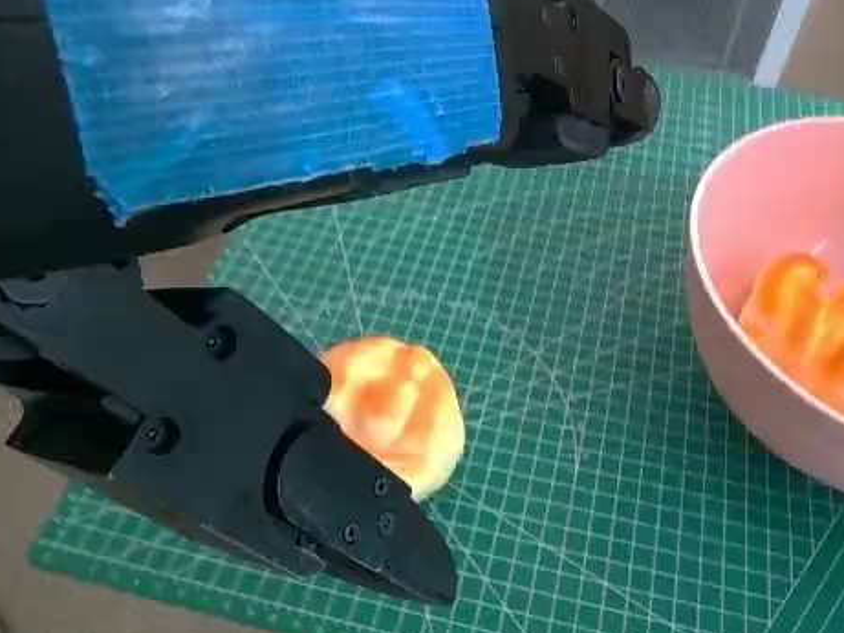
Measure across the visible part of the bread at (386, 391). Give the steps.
Actual size ~ 7.1 cm
Endpoints: (339, 344), (457, 462)
Size in the image = sqrt((457 - 339)**2 + (462 - 344)**2) = 167 px
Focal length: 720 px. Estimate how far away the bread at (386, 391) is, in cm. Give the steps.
Distance from the camera = focal length * actual size / size in the image = 720 * 7.1 / 167 = 30.6 cm
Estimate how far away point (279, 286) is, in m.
0.381
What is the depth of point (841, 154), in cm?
35.2
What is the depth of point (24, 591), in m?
0.896
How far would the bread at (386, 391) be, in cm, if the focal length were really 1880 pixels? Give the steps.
Distance from the camera = focal length * actual size / size in the image = 1880 * 7.1 / 167 = 79.9 cm
